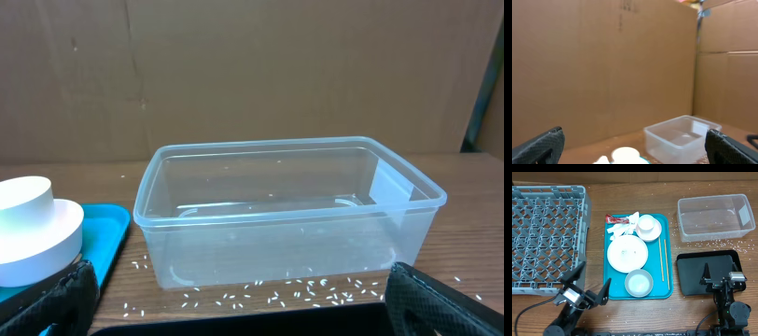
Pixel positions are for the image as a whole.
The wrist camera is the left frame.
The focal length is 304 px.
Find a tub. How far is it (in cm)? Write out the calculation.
Position in the image: (280, 215)
Opposite edges: (135, 220), (444, 204)
Apparent size = sqrt((444 - 135)^2 + (220 - 204)^2) = 309 px
Actual size: about 30.4 cm
Distance from the camera = focal length * actual size / apparent size = 304 * 30.4 / 309 = 29.9 cm
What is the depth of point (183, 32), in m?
0.532
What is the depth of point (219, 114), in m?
0.603
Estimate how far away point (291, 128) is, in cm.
62.2
